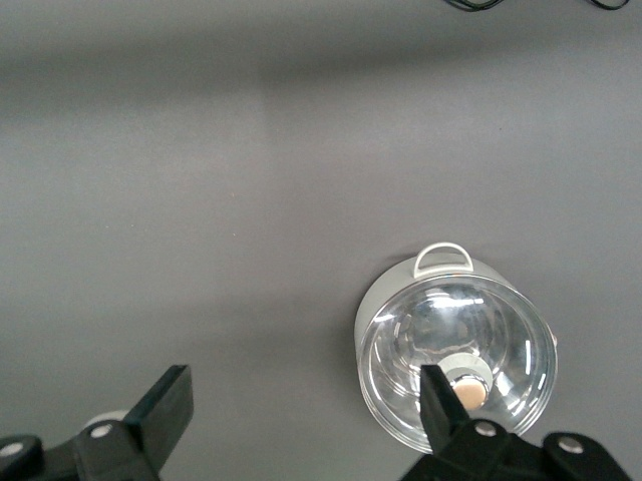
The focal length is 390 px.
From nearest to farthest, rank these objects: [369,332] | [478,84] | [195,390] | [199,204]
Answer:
[369,332] → [478,84] → [199,204] → [195,390]

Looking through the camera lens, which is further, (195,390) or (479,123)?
(195,390)

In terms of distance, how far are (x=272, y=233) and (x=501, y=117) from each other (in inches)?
14.79

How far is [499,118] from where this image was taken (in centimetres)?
55.3

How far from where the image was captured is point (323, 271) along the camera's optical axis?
0.607 m

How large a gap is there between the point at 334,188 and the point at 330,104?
0.122 m

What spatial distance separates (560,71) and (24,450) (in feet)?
2.186

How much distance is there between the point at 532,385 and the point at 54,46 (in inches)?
32.36

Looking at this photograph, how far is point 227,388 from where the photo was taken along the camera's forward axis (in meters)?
0.653

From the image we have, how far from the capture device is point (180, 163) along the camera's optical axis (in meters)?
0.594

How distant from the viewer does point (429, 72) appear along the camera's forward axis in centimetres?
54.9

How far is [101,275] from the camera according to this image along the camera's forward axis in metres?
0.633

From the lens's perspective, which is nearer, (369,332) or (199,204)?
(369,332)

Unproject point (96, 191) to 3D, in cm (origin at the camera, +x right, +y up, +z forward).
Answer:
(-35.9, 7.9, 61.0)

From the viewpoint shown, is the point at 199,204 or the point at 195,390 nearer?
the point at 199,204

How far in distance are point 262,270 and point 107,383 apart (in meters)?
0.345

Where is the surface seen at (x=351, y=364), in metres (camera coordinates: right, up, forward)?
(0.046, -0.199, 0.631)

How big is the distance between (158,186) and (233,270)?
0.173 m

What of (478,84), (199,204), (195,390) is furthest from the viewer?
(195,390)

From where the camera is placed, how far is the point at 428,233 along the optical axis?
58.7 cm

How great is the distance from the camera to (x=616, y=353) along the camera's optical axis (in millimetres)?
598

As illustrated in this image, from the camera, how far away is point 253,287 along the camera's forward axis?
61.9 centimetres

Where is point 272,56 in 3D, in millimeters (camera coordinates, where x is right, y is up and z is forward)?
(-74, 269, 559)
